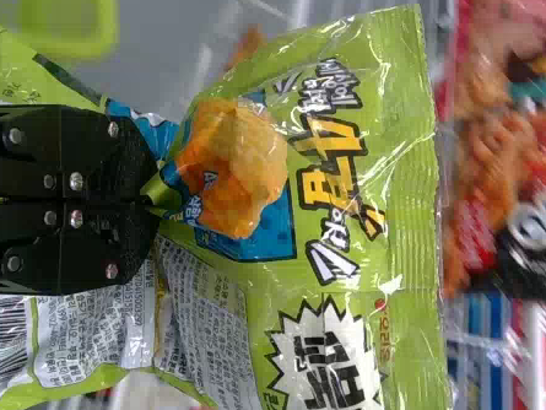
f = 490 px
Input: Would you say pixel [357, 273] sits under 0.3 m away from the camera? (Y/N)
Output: Y.
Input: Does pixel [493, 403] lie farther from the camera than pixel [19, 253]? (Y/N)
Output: Y.
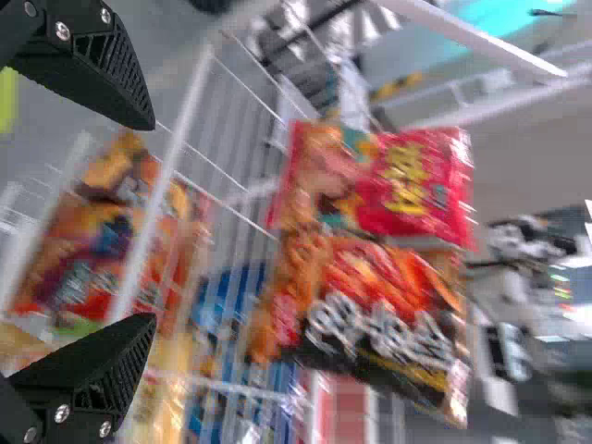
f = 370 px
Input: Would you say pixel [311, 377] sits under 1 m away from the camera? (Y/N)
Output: Y.
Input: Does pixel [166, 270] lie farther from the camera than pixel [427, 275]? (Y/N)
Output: Y.
